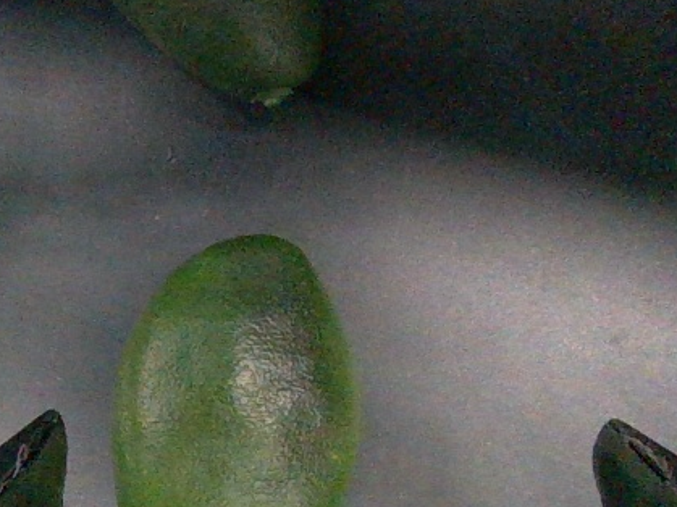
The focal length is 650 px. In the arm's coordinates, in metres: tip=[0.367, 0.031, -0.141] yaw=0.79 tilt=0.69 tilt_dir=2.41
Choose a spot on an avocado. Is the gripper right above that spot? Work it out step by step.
Avocado: pixel (236, 451)
Going straight down, the gripper lands at: (321, 430)
Gap right in the picture ≈ -0.017 m
Gap up in the picture ≈ -0.004 m
Picture right, in the arm's axes = (cos(yaw), sin(yaw)) = (cos(0.79), sin(0.79)) = (0.704, 0.710)
Picture up, in the arm's axes = (-sin(yaw), cos(yaw)) = (-0.710, 0.704)
Move = gap right * picture right + gap up * picture up = -0.017 * (0.704, 0.710) + (-0.004) * (-0.710, 0.704) = (-0.009, -0.015) m
New position = tip + move = (0.367, 0.031) + (-0.009, -0.015) = (0.358, 0.016) m
Distance to move = sqrt((-0.009)^2 + (-0.015)^2) = 0.017 m
Lined up (within 0.02 m)? 0.017 < 0.02, so yes
